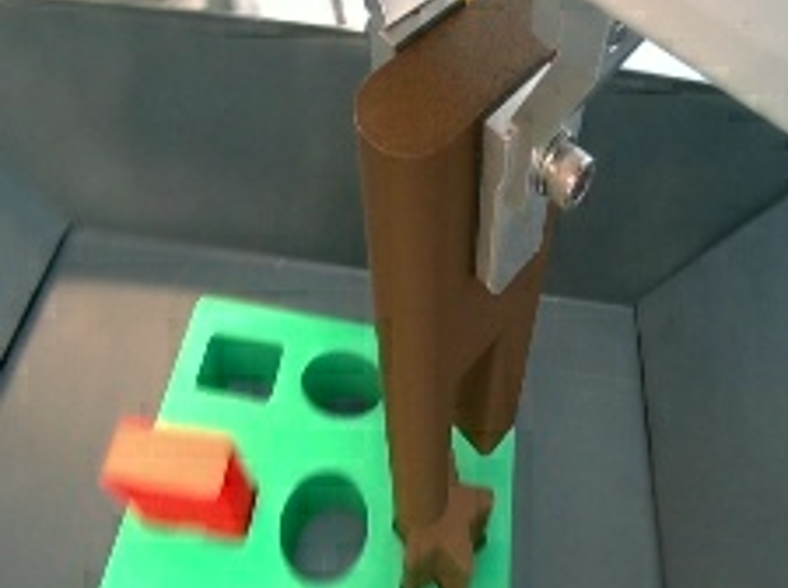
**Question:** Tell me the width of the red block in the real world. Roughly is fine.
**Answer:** 48mm

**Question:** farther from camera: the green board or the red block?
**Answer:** The green board

